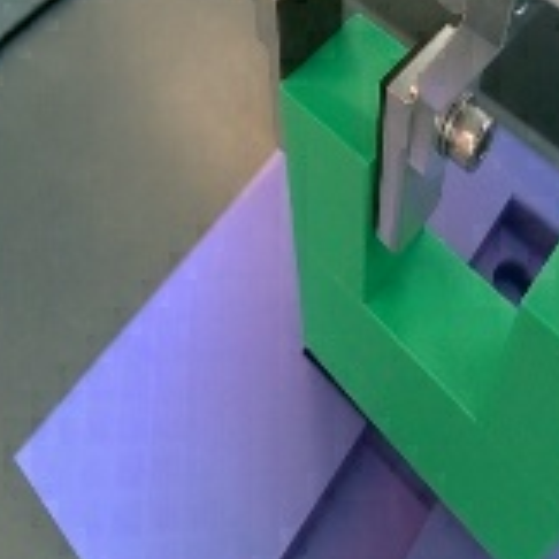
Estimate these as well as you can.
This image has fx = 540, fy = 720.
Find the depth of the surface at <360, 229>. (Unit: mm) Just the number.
140
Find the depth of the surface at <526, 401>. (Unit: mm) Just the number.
120
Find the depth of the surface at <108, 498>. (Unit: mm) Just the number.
207
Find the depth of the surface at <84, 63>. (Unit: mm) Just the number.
377
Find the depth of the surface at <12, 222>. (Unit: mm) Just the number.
330
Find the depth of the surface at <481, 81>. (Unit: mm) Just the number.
338
